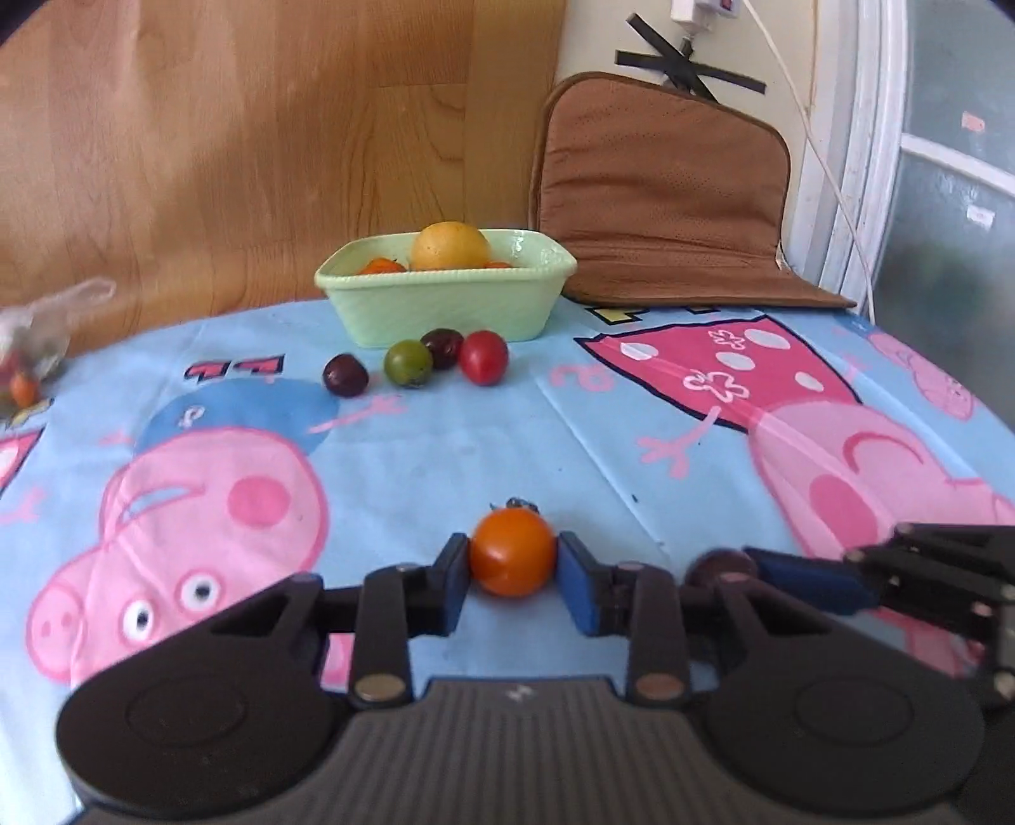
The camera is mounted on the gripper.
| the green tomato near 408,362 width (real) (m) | 0.026 |
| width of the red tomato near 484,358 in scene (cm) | 2.7 |
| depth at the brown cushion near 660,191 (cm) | 46.0 |
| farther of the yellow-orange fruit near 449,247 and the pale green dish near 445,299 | yellow-orange fruit |
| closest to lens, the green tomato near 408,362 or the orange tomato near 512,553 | orange tomato |
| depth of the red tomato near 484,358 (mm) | 244 |
